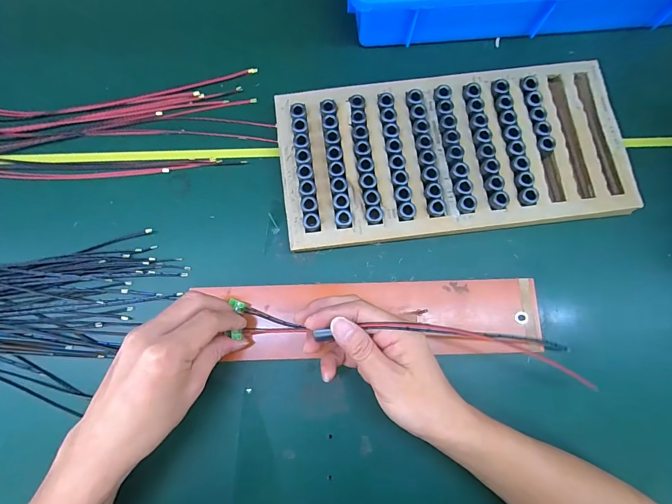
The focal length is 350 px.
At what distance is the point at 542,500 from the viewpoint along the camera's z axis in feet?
0.89

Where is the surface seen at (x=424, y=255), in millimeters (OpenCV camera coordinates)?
(93, 4, 370)

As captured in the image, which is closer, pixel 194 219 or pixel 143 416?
pixel 143 416

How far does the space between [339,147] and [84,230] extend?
282mm

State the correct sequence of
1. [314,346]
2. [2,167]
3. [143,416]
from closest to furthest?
[143,416] < [314,346] < [2,167]

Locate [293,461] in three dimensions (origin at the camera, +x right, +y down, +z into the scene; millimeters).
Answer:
(-40, 196, 329)

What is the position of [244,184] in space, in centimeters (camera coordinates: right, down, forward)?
(-10.0, -7.4, 38.5)

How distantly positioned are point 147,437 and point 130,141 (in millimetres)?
311

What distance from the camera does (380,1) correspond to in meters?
0.35

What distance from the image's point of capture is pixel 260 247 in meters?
0.37

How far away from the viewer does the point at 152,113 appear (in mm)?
402

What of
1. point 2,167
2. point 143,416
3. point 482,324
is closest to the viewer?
point 143,416

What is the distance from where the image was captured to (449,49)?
1.381ft

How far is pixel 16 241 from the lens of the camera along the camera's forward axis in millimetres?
362

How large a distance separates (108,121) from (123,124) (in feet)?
0.06

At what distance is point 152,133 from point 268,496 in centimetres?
39.5

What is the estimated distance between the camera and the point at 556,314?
0.35 meters

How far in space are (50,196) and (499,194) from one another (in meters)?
0.47

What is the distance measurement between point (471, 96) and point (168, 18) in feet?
1.21

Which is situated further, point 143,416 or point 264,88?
point 264,88

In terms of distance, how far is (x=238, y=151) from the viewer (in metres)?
0.39

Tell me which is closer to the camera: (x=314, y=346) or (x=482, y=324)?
(x=314, y=346)

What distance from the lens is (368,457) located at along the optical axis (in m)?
0.33
